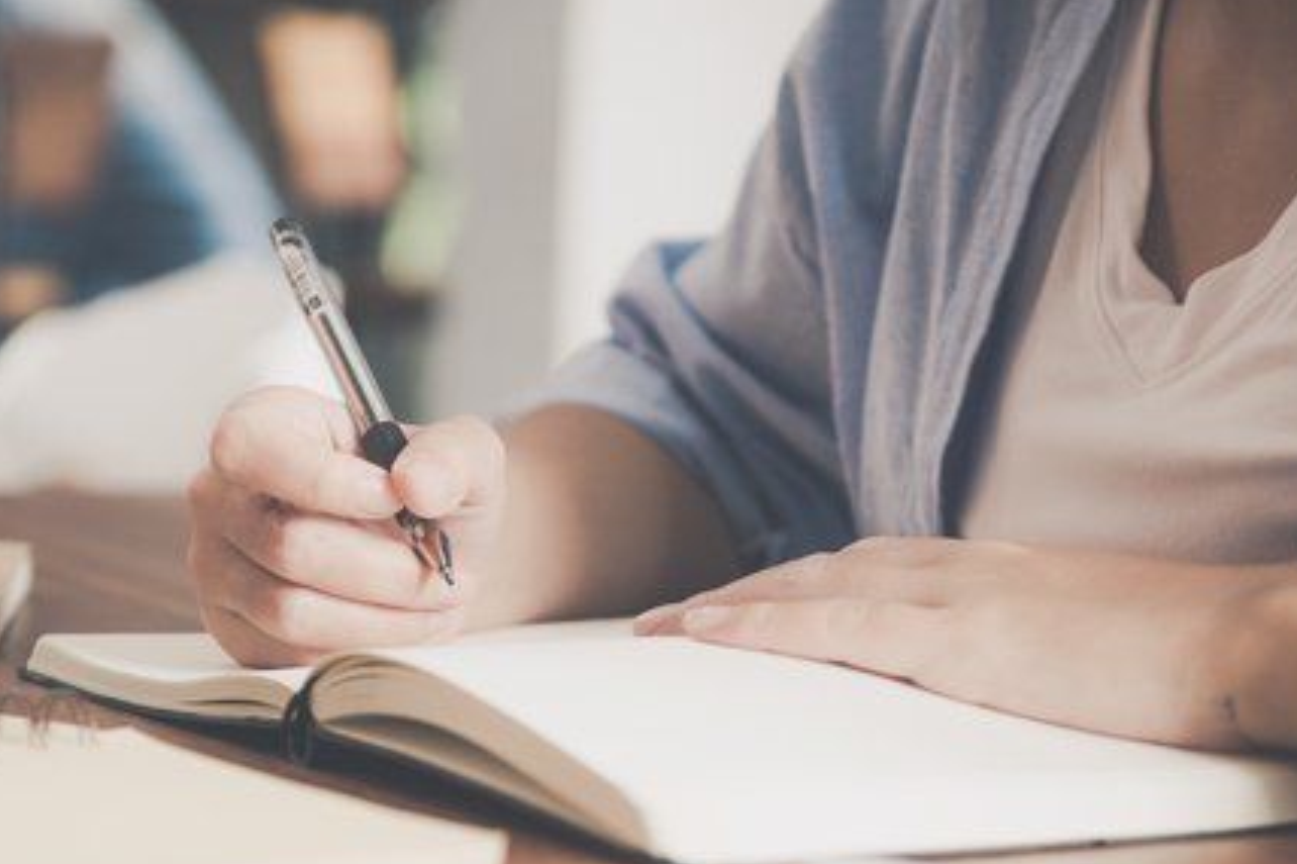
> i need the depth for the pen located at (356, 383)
90.7 centimetres
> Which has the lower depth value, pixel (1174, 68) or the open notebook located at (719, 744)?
The open notebook located at (719, 744)
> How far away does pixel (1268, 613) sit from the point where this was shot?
79.9 centimetres
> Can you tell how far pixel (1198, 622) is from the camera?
81.2 centimetres
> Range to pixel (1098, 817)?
77.4 centimetres
